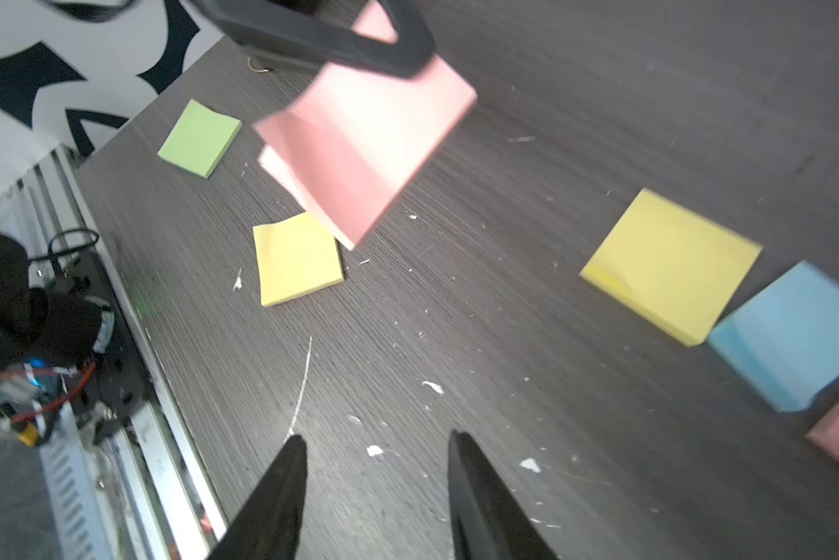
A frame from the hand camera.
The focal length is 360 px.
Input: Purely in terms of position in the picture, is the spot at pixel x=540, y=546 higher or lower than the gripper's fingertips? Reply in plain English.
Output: In the picture, the spot at pixel x=540, y=546 appears lower than the gripper's fingertips.
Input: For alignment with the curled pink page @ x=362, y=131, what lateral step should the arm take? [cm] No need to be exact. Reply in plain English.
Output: The left-right offset of the curled pink page @ x=362, y=131 with respect to the end effector is 1 cm to the left.
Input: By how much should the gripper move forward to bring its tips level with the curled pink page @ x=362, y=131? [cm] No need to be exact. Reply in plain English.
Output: Depth-wise, along the approach, the curled pink page @ x=362, y=131 lies in front of the fingers by 8 cm.
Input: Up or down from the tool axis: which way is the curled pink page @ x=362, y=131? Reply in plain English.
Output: In the gripper's own frame, pointing straight at the curled pink page @ x=362, y=131 requires the gripper to move up.
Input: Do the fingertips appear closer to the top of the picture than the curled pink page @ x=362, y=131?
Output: No.
